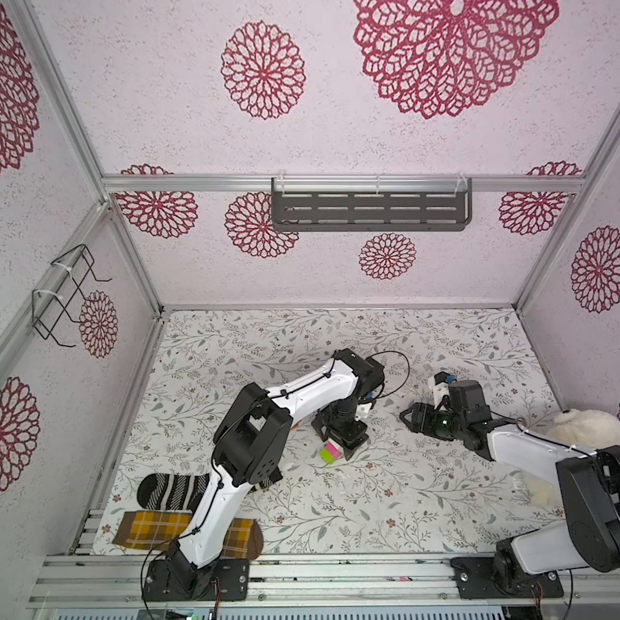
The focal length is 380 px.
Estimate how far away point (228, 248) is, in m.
1.111
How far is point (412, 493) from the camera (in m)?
0.872
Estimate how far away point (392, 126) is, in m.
0.862
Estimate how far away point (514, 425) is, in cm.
66.3
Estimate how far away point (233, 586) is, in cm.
74.8
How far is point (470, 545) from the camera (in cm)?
79.8
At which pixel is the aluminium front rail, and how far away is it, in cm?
(107, 582), 76.8 cm
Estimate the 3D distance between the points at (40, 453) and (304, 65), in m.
0.944
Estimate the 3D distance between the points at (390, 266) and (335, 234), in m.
0.209
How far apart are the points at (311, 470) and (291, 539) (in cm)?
15.3
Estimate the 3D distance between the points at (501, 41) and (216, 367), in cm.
98.3
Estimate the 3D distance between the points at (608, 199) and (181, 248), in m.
1.103
